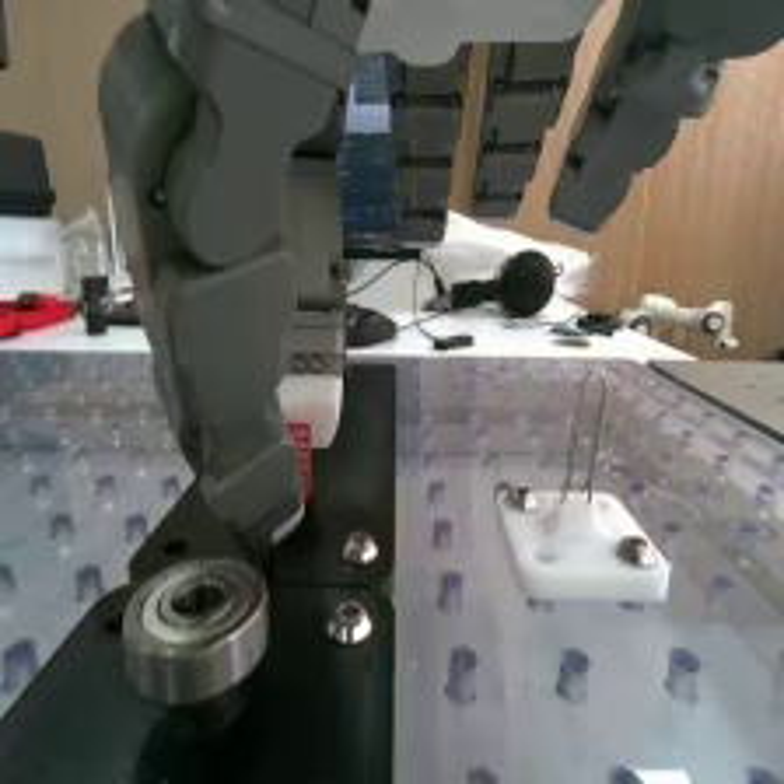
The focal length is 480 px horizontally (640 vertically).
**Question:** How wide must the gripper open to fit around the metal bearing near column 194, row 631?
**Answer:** 2.3 cm

